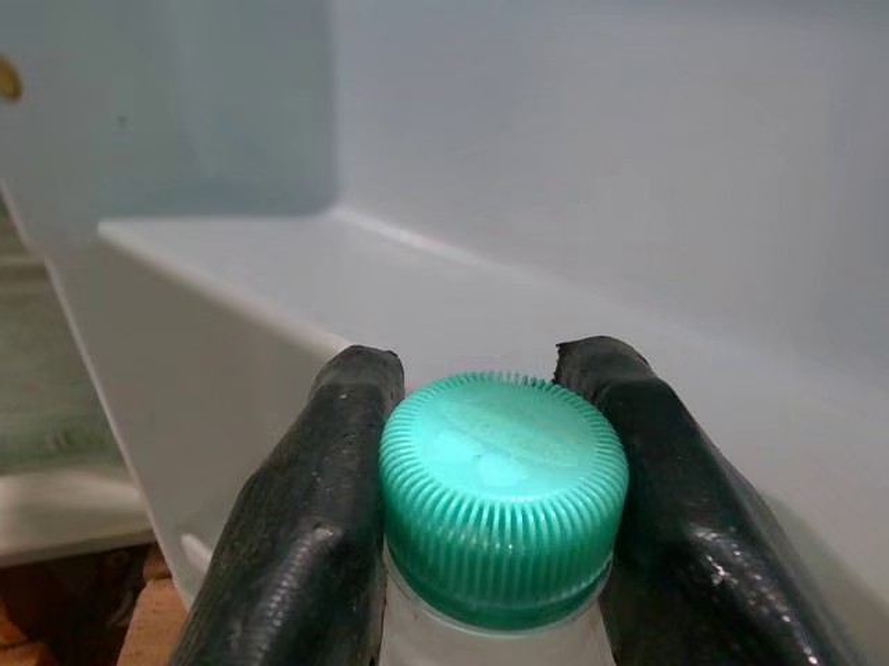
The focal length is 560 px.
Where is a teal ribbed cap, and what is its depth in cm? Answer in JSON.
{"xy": [504, 468], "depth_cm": 6.4}
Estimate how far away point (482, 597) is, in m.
0.06
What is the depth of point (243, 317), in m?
0.18
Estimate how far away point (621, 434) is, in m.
0.07
